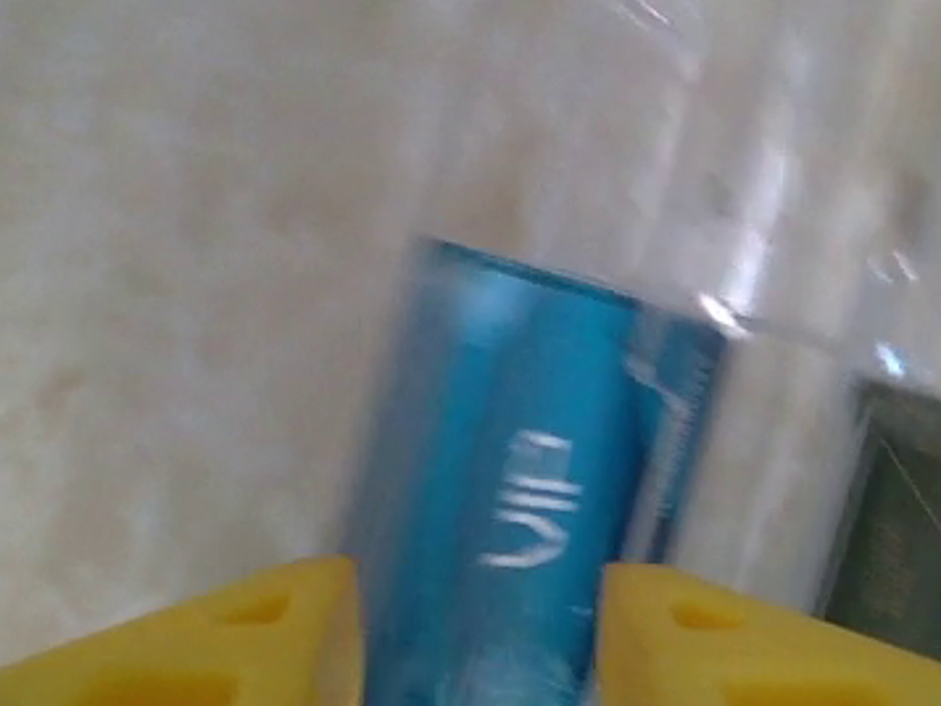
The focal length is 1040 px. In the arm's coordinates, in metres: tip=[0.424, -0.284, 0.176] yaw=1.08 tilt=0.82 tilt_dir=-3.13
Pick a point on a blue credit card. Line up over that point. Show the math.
Blue credit card: pixel (515, 517)
Going straight down, the gripper lands at: (718, 561)
Gap right in the image ≈ -0.023 m
Gap up in the image ≈ 0.007 m
Image right, in the arm's axes = (cos(yaw), sin(yaw)) = (cos(1.08), sin(1.08)) = (0.471, 0.882)
Image up, in the arm's axes = (-sin(yaw), cos(yaw)) = (-0.882, 0.471)
Move = gap right × image right + gap up × image up = -0.023 × (0.471, 0.882) + 0.007 × (-0.882, 0.471) = (-0.017, -0.017) m
Target = tip + move = (0.424, -0.284) + (-0.017, -0.017) = (0.407, -0.301) m
Length of the move = √((-0.017)² + (-0.017)²) = 0.024 m
Lined up before the move (within 0.02 m)? 0.024 ≥ 0.02, so no
